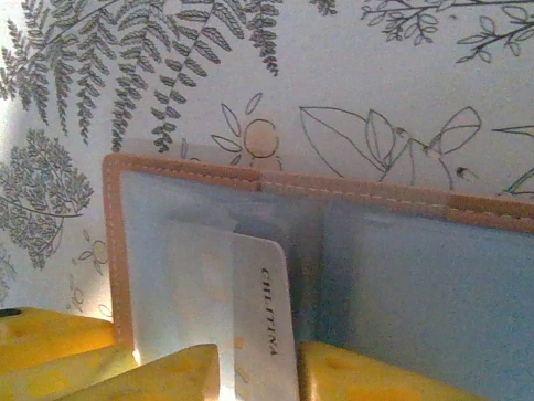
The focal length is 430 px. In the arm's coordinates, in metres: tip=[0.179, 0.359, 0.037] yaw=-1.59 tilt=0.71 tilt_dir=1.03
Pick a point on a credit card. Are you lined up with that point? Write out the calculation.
Credit card: at (262, 318)
Where the gripper would land, going straight down: (274, 355)
Error right in the image: about -0.003 m
Error up in the image: about 0.008 m
Image right, in the arm's axes = (cos(yaw), sin(yaw)) = (cos(-1.59), sin(-1.59)) = (-0.019, -1.000)
Image up, in the arm's axes = (-sin(yaw), cos(yaw)) = (1.000, -0.019)
Move = error right * image right + error up * image up = -0.003 * (-0.019, -1.000) + 0.008 * (1.000, -0.019) = (0.008, 0.003) m
Goal = tip + move = (0.179, 0.359) + (0.008, 0.003) = (0.187, 0.362) m
Length of the move = sqrt(0.008^2 + 0.003^2) = 0.009 m
Lined up (within 0.02 m)? 0.009 < 0.02, so yes
